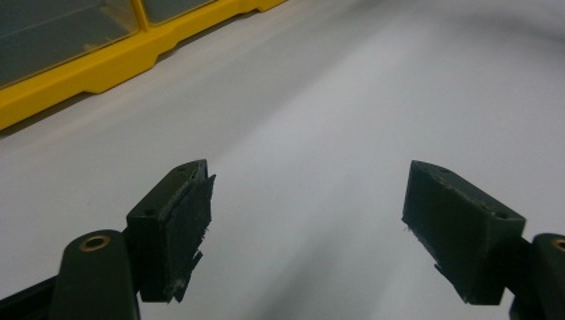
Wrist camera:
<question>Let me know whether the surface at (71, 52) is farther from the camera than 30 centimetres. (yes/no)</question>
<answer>No</answer>
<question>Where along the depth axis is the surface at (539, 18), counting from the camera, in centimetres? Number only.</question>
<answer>34.5</answer>
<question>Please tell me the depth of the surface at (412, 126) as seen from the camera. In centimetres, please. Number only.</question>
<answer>22.3</answer>
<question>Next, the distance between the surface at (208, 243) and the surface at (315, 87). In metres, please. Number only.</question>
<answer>0.155</answer>
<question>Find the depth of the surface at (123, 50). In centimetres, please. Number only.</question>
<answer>22.8</answer>
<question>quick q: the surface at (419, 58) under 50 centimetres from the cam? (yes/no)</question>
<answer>Yes</answer>
